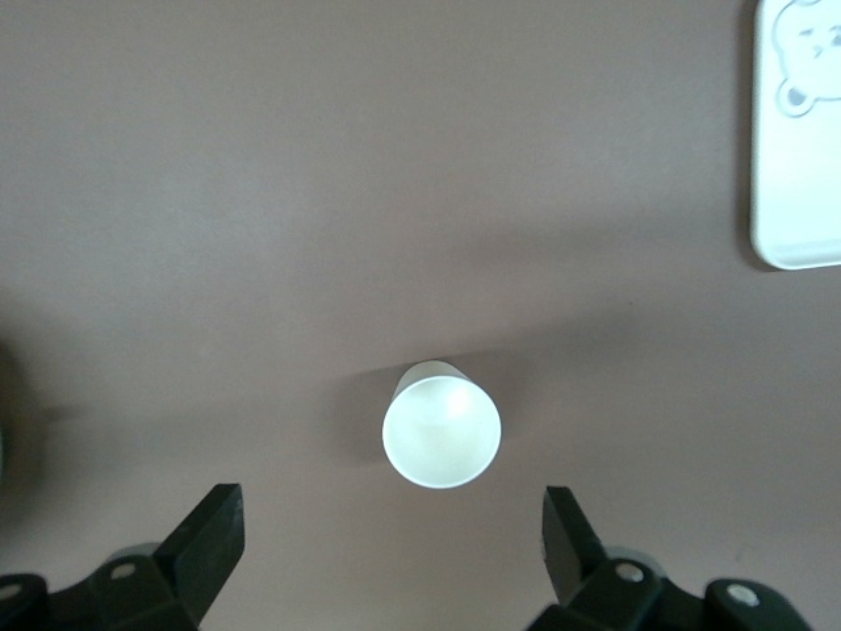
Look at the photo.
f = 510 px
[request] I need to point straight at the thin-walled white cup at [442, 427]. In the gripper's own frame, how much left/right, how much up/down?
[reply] right: 2.4 cm and down: 4.5 cm
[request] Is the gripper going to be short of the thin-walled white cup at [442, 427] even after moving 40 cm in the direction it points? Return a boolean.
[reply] false
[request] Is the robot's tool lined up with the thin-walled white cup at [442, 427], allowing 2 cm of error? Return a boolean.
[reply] false
